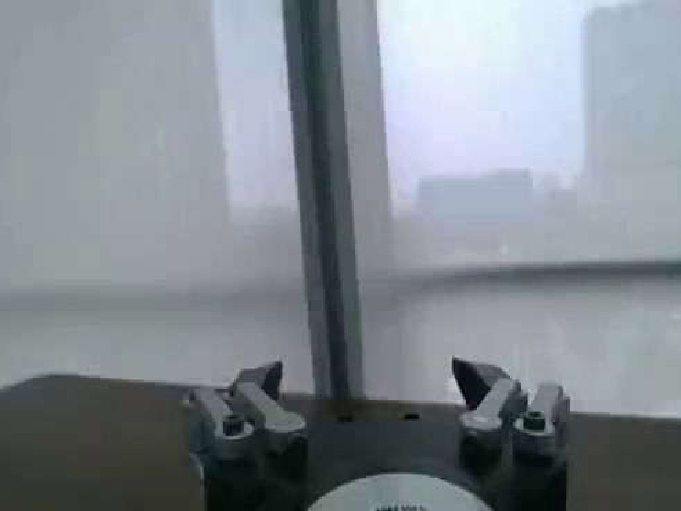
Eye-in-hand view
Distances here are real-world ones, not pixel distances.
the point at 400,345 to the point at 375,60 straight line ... 25.6 centimeters.
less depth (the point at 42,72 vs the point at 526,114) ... The point at 526,114.
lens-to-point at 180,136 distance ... 47.4 centimeters.
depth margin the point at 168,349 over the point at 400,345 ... 10.1 centimeters.
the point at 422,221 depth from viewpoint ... 40.2 centimeters.
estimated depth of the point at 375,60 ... 39.1 centimeters.
